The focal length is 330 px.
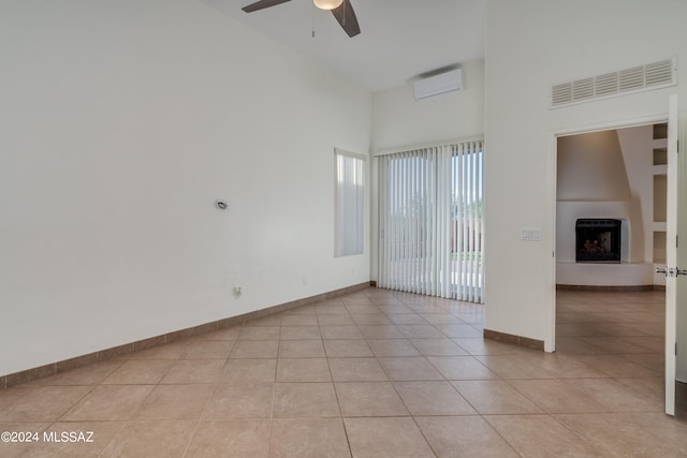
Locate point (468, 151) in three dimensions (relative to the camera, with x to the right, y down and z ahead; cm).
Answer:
(200, -124, 522)

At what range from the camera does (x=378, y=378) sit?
2.73m

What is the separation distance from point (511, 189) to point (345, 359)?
2.49 m

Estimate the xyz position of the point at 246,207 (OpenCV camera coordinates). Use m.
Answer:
(-1.27, -0.28, 4.27)

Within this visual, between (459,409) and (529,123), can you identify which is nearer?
(459,409)

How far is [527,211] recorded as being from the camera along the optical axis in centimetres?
341

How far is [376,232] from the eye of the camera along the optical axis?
636 centimetres

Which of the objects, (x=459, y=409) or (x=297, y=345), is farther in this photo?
(x=297, y=345)

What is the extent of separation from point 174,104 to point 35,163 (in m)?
1.38

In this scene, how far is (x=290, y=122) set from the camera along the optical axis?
4820mm

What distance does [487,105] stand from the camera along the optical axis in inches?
145

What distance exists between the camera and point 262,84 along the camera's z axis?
14.6 ft

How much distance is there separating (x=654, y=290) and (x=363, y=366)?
6.50 m

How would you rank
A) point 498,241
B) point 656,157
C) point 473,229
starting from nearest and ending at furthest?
point 498,241
point 473,229
point 656,157

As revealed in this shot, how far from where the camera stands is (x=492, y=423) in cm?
211

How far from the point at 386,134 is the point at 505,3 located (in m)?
2.88

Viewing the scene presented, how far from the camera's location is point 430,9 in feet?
12.6

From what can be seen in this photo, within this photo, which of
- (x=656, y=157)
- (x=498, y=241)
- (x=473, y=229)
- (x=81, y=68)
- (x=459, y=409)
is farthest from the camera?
(x=656, y=157)

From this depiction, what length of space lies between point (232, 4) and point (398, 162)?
352 cm

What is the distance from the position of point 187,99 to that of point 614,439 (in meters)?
4.64

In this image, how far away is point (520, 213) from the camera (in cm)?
346

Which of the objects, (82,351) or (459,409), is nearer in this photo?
(459,409)

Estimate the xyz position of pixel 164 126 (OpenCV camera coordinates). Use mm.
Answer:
(-1890, -1090, 3453)
